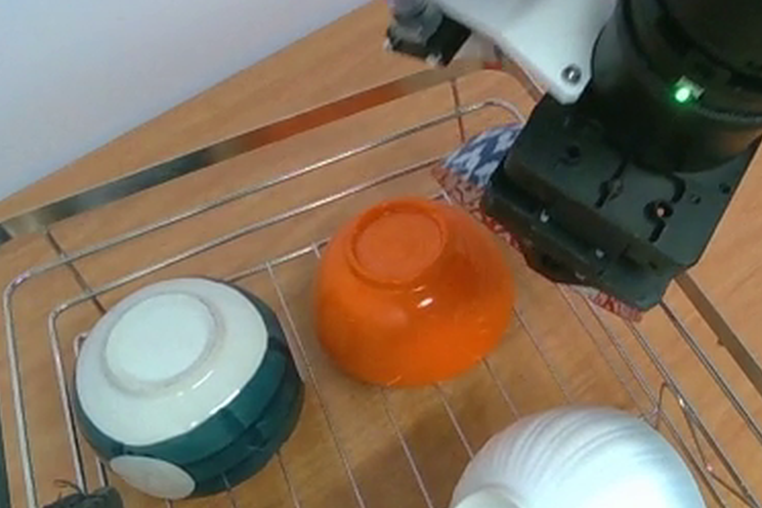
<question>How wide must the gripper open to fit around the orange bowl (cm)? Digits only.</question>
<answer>11</answer>
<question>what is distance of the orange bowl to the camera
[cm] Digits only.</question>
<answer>42</answer>
